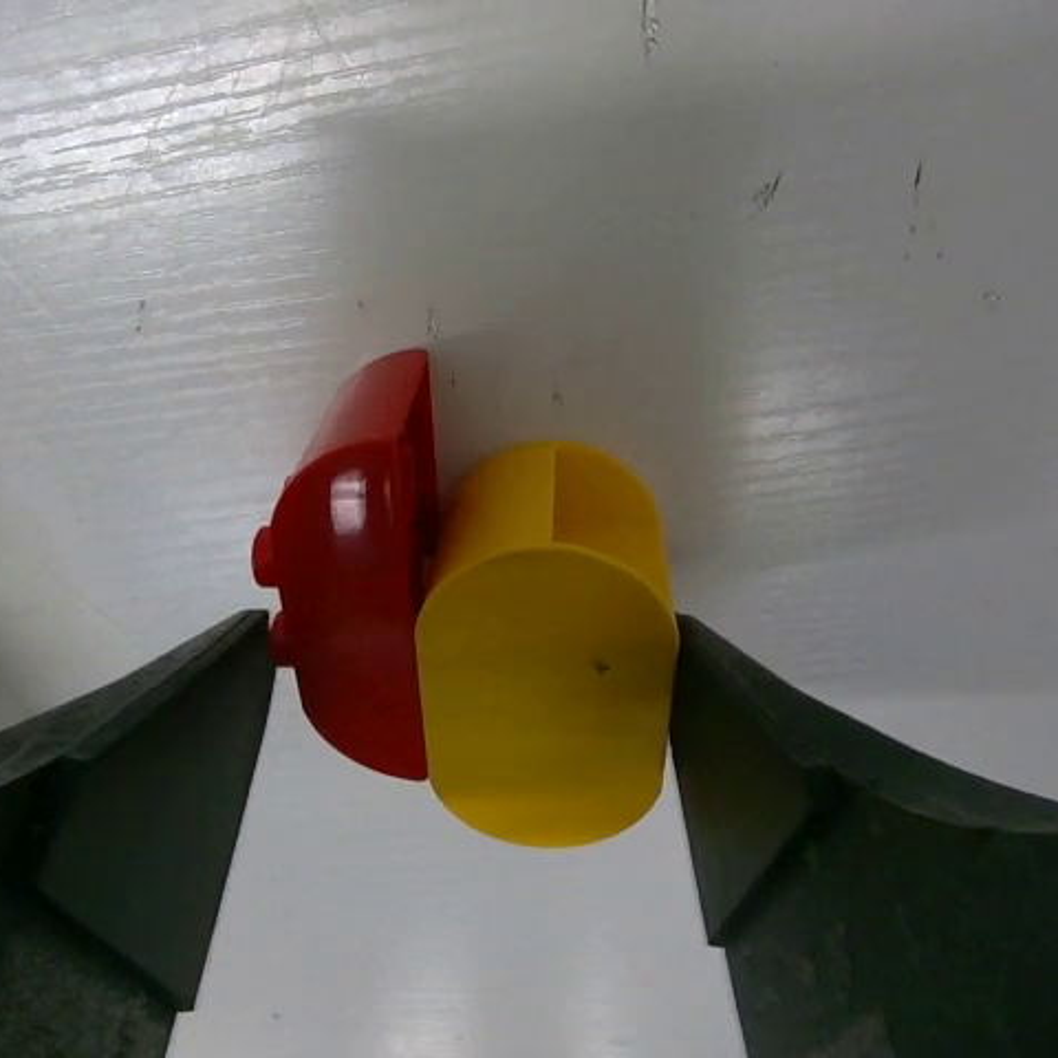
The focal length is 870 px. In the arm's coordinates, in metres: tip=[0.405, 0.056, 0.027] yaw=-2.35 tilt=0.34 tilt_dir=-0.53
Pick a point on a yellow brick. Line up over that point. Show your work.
Yellow brick: at (549, 640)
Going straight down, the gripper lands at: (463, 633)
Error right in the picture: about 0.015 m
Error up in the picture: about 0.016 m
Picture right, in the arm's axes = (cos(yaw), sin(yaw)) = (cos(-2.35), sin(-2.35)) = (-0.703, -0.711)
Picture up, in the arm's axes = (-sin(yaw), cos(yaw)) = (0.711, -0.703)
Move = error right * picture right + error up * picture up = 0.015 * (-0.703, -0.711) + 0.016 * (0.711, -0.703) = (0.001, -0.022) m
Goal = tip + move = (0.405, 0.056) + (0.001, -0.022) = (0.406, 0.034) m
Distance to move = sqrt(0.001^2 + (-0.022)^2) = 0.022 m
Lined up already (within 0.02 m)? 0.022 >= 0.02, so no
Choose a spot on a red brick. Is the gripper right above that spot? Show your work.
Red brick: at (351, 569)
Going straight down, the gripper lands at: (463, 633)
Error right in the picture: about -0.013 m
Error up in the picture: about 0.026 m
Picture right, in the arm's axes = (cos(yaw), sin(yaw)) = (cos(-2.35), sin(-2.35)) = (-0.703, -0.711)
Picture up, in the arm's axes = (-sin(yaw), cos(yaw)) = (0.711, -0.703)
Move = error right * picture right + error up * picture up = -0.013 * (-0.703, -0.711) + 0.026 * (0.711, -0.703) = (0.028, -0.009) m
Goal = tip + move = (0.405, 0.056) + (0.028, -0.009) = (0.433, 0.047) m
Distance to move = sqrt(0.028^2 + (-0.009)^2) = 0.029 m
Lined up (within 0.02 m)? 0.029 >= 0.02, so no
